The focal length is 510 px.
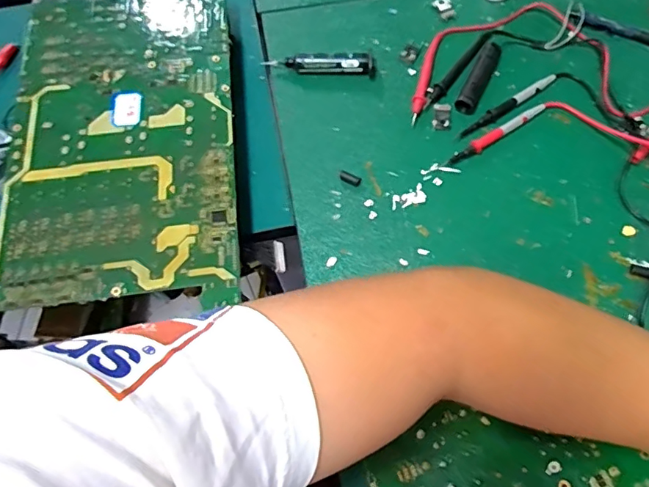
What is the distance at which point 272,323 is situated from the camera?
0.755 feet

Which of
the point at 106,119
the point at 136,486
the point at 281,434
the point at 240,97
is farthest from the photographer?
the point at 240,97

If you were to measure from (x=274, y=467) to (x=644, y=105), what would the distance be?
493 millimetres

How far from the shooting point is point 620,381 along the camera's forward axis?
0.27 metres

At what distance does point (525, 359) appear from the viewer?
0.26 metres

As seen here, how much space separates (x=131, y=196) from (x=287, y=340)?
28.1 centimetres

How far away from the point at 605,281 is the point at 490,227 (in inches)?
4.22

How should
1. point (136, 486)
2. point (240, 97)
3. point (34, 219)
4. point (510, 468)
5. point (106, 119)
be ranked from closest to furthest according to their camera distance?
point (136, 486)
point (510, 468)
point (34, 219)
point (106, 119)
point (240, 97)

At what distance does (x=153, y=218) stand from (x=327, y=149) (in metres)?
0.17

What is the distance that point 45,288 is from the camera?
41.9 cm

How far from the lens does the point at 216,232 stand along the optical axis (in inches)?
16.82

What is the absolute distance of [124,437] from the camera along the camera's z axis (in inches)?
6.81

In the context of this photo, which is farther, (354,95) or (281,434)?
(354,95)

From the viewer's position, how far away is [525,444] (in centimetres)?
33.7

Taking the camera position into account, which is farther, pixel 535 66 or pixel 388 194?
pixel 535 66

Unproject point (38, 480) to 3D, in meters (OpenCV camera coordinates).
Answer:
(-0.086, 0.071, 0.156)

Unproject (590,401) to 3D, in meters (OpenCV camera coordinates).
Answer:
(0.149, 0.088, 0.269)

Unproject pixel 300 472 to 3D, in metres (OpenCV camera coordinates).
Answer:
(-0.010, 0.102, 0.221)

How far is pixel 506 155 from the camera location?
0.47m

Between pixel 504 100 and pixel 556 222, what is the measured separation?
13.8cm

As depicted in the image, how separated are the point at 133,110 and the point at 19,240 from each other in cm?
15.1

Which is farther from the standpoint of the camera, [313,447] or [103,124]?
[103,124]

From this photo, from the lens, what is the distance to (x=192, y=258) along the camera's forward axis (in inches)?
16.51
